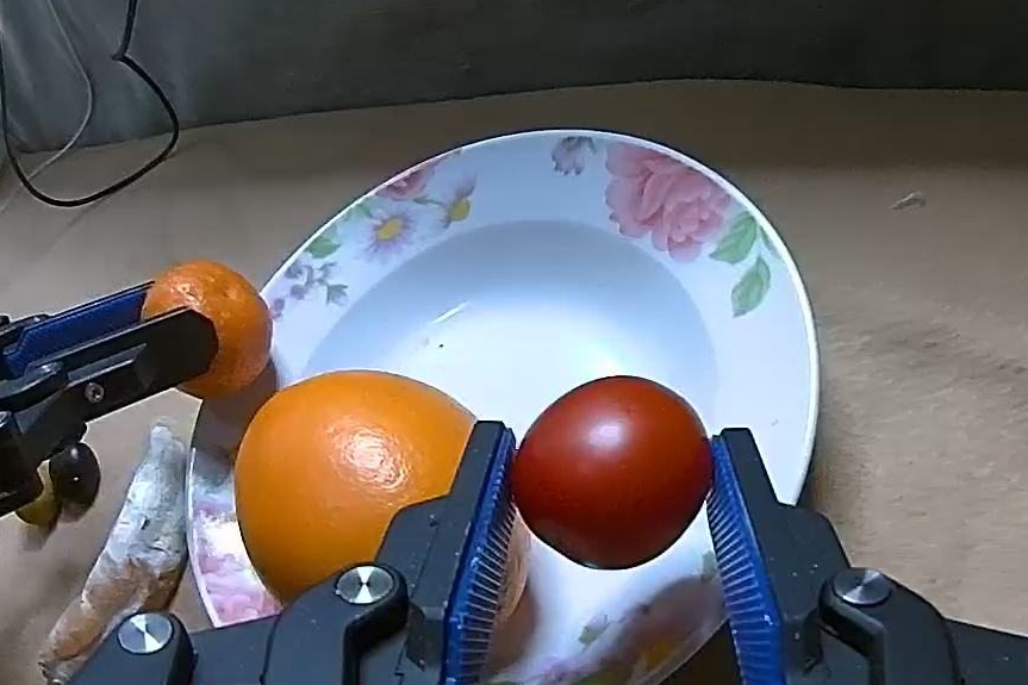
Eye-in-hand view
If the large orange at column 349, row 469 were packed so it is in the same image column as the red tomato at column 611, row 469, would that mean pushing it left?
A: no
B: yes
Answer: A
If you rotated the image a full 360 degrees, which side of the red tomato at column 611, row 469 would the large orange at column 349, row 469 be on, right or left?
A: left
B: right
Answer: A
